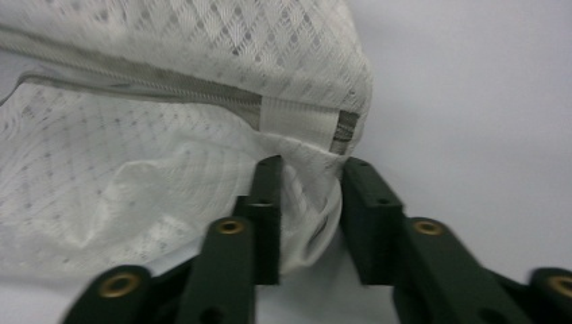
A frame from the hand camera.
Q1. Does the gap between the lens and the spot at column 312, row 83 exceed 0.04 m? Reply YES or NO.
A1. YES

